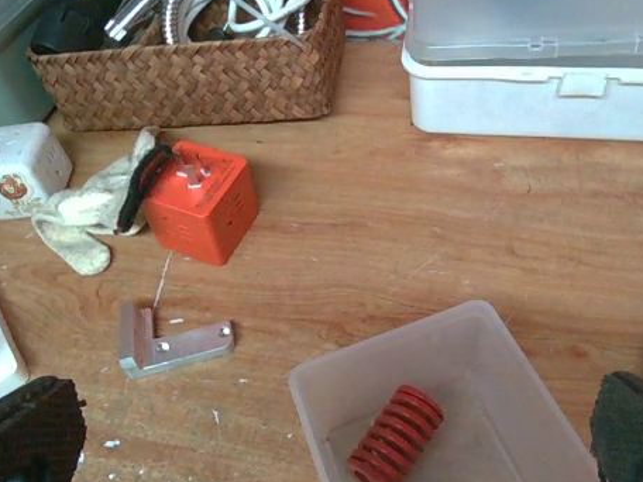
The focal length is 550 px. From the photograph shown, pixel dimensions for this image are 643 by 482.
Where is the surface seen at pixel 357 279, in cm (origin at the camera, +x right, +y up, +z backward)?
(2.5, -2.7, -38.4)

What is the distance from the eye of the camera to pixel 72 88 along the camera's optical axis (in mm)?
478

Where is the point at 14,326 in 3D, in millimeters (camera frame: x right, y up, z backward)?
(-216, -60, -391)

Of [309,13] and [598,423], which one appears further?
[309,13]

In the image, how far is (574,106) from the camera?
414 millimetres

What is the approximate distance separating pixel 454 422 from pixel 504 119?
0.248 m

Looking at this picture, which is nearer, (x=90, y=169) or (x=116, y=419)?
(x=116, y=419)

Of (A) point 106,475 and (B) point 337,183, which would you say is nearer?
(A) point 106,475

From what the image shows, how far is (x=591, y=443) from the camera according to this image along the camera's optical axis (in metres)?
0.298

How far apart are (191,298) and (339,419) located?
0.142 m

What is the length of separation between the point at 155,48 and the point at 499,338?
1.137ft

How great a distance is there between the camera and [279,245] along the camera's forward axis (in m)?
0.410

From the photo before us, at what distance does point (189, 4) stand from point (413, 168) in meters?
0.243

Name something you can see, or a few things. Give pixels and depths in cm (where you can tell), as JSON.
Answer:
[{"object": "orange cube", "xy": [202, 202], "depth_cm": 36.6}, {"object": "metal bracket", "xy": [174, 343], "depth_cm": 35.8}, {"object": "white box", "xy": [590, 89], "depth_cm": 39.6}, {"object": "woven basket", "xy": [188, 82], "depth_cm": 46.1}, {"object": "clear bin", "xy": [477, 336]}, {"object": "white cube", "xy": [14, 171], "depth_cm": 41.6}]

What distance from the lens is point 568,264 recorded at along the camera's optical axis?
1.220ft

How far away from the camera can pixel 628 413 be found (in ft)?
0.276

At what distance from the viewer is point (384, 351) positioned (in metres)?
0.278

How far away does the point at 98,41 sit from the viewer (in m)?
0.477
